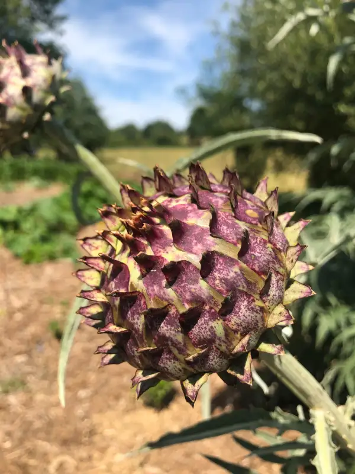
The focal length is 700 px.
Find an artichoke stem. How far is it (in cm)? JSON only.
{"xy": [81, 156], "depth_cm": 32.8}
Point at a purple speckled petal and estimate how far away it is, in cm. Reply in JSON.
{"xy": [226, 274], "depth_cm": 23.6}
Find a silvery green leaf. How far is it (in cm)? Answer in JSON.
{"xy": [241, 142], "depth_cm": 32.3}
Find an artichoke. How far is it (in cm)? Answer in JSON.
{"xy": [192, 278], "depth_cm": 23.5}
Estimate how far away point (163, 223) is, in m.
0.245
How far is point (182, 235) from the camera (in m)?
0.241
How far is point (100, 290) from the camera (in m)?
0.253
